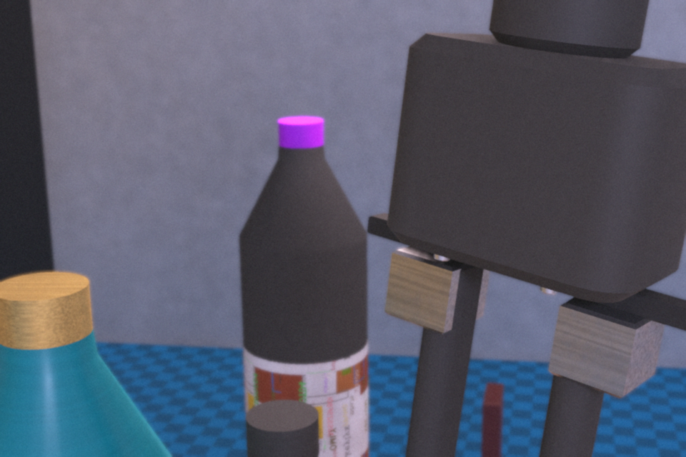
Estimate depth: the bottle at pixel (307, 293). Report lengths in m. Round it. 0.6 metres.
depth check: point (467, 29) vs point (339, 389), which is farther Point (467, 29).
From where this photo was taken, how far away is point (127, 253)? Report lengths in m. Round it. 3.4 metres.
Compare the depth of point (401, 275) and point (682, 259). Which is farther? Point (682, 259).
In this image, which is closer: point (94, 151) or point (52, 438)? Point (52, 438).
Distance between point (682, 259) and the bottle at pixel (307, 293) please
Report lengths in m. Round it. 2.7 metres.
